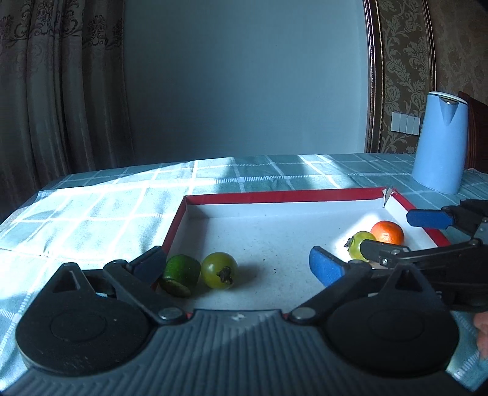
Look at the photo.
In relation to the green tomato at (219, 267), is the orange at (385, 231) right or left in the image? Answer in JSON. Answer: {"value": "right"}
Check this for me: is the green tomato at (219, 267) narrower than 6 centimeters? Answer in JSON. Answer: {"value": true}
